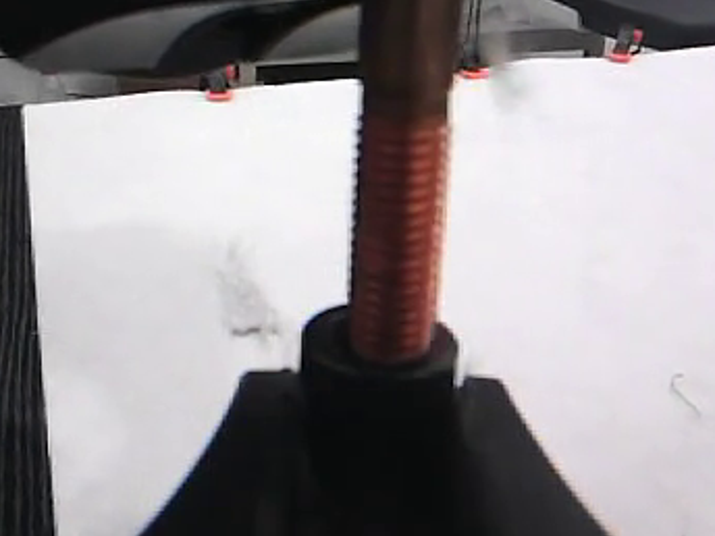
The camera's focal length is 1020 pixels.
deeper object, point (541, 414) vs the black sleeve at pixel (368, 487): Point (541, 414)
point (3, 372)/point (169, 269) closer to camera: Point (3, 372)
range to point (447, 429): 105 mm
depth at point (528, 190): 588 mm
point (585, 82) depth (from camera): 743 mm
straight-line distance point (585, 82) to the black sleeve at pixel (368, 487): 678 mm
point (495, 364) observed depth: 440 mm
